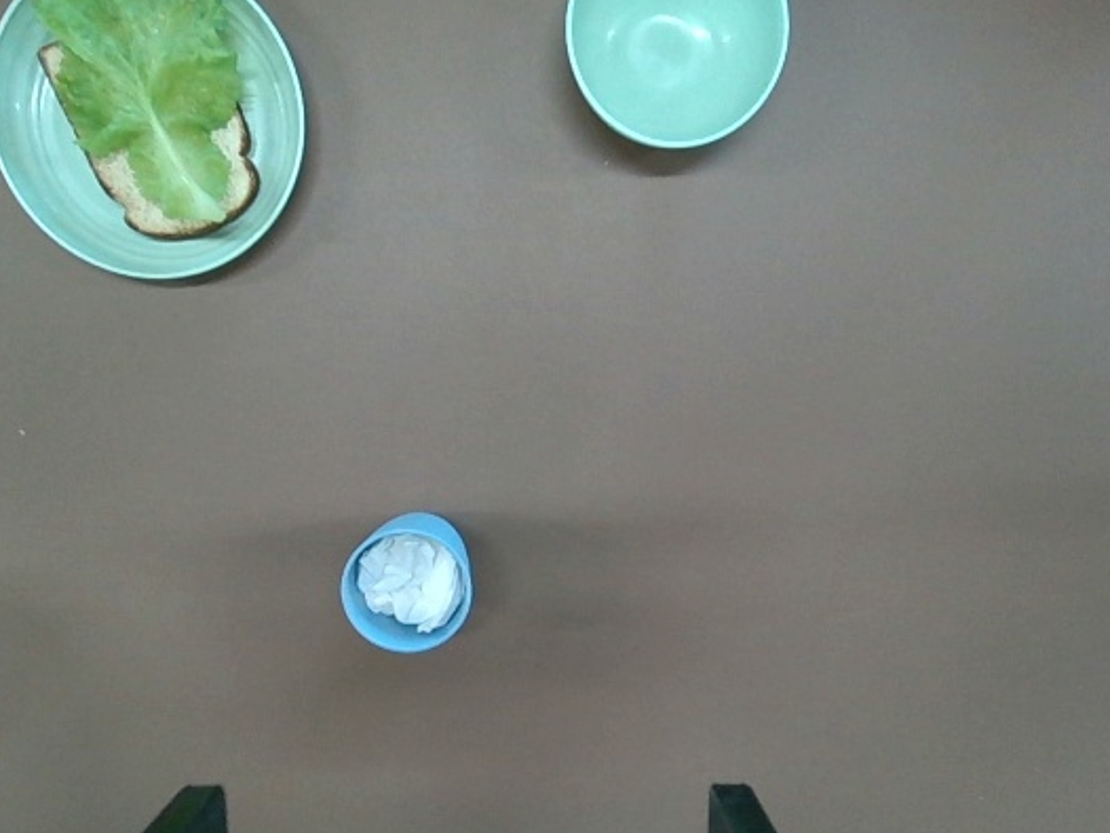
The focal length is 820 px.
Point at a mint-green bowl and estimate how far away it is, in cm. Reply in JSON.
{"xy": [676, 57], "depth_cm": 52.9}
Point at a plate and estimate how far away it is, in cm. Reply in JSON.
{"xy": [43, 167], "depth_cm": 53.2}
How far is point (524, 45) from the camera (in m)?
0.536
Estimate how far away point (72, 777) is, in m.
0.627
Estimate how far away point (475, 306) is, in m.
0.568
